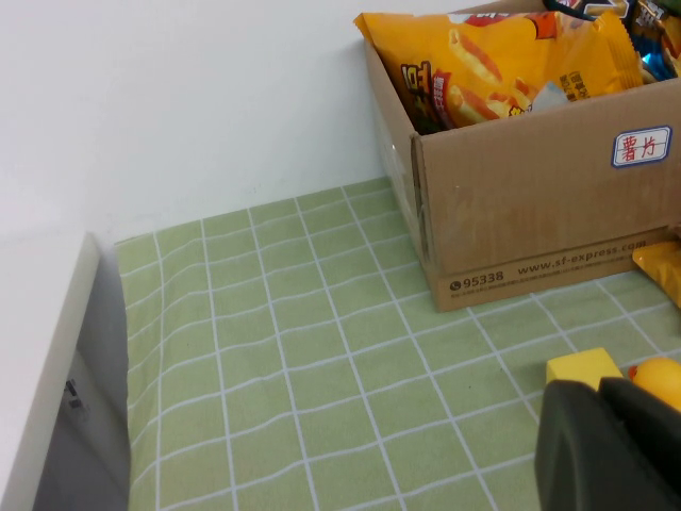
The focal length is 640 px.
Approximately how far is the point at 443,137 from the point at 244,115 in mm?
292

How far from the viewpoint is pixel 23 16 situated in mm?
550

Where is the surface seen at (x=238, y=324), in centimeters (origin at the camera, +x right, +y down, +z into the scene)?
(-8.5, 5.1, 55.2)

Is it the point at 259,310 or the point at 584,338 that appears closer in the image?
the point at 584,338

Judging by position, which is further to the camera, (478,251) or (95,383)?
(95,383)

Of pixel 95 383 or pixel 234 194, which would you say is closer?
pixel 234 194

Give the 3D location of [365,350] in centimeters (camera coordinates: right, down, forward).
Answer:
(2.2, 6.7, 49.9)

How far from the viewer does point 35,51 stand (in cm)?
56.9

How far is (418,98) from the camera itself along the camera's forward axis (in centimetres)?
52.3

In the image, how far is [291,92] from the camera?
632mm

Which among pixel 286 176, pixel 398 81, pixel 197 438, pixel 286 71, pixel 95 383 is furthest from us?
pixel 95 383

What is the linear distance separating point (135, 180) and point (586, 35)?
0.44 meters

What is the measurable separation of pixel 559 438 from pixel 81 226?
664mm

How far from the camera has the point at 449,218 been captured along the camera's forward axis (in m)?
0.45

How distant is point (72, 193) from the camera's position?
0.66 metres

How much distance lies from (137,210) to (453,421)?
41.8 cm

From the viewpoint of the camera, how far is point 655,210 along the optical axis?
0.47 metres

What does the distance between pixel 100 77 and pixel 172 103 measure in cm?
6.7

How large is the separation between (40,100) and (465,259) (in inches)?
16.30

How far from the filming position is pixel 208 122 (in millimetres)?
637

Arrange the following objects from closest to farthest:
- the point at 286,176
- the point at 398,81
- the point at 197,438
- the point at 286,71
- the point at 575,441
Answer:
the point at 575,441 → the point at 197,438 → the point at 398,81 → the point at 286,71 → the point at 286,176

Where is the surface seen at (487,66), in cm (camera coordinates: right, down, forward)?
(11.2, -14.7, 48.1)

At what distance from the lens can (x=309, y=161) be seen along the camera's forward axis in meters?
0.68
